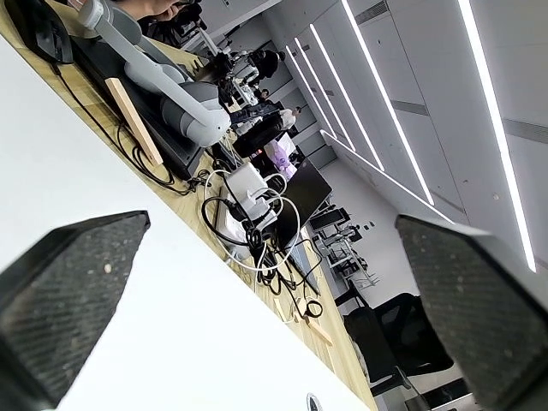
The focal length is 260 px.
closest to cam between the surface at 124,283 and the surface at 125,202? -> The surface at 124,283, by the look of it.
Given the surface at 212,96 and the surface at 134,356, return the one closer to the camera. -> Should be the surface at 134,356.
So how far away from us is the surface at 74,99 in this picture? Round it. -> Close to 14 inches.
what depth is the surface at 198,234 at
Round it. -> It's 17 inches away.
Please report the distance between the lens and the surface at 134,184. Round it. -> It's about 14 inches away.
